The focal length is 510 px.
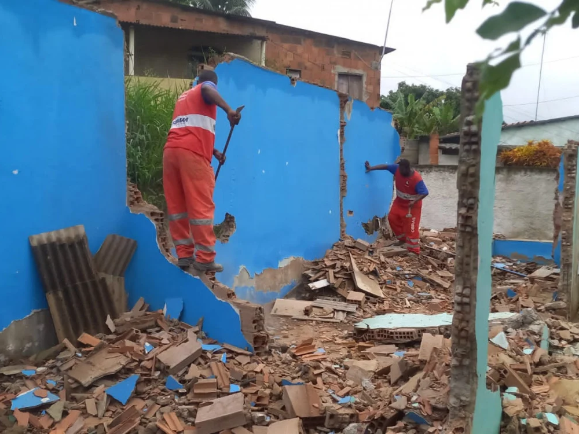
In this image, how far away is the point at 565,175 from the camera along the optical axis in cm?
824

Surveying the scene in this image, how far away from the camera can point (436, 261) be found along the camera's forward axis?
10.1m

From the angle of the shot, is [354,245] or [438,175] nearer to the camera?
[354,245]

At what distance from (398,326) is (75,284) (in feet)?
11.4

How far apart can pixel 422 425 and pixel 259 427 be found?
1171 millimetres

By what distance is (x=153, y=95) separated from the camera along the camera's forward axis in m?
6.13

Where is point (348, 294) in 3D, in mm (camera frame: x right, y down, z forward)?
(880, 1164, 7532)

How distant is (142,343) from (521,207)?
11.3 metres

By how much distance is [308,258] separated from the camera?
8.33m

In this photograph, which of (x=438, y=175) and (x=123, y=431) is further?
(x=438, y=175)

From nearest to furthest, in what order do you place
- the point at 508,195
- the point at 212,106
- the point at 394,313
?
the point at 212,106, the point at 394,313, the point at 508,195

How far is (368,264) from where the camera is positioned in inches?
339

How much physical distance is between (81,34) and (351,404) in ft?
12.9

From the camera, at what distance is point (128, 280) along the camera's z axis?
16.2 ft

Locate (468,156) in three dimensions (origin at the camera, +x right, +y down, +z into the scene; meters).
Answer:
(1.17, -0.40, 3.27)

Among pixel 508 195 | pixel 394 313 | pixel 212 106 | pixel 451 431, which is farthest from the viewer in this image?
pixel 508 195

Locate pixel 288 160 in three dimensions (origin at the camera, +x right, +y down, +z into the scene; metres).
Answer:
(-0.02, -0.84, 7.57)

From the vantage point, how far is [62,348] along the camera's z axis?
4186 mm

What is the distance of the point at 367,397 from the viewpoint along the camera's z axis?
417 cm

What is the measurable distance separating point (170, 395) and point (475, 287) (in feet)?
7.71

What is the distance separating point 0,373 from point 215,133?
2.99 metres

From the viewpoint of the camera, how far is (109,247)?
4.83m

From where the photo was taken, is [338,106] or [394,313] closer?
[394,313]
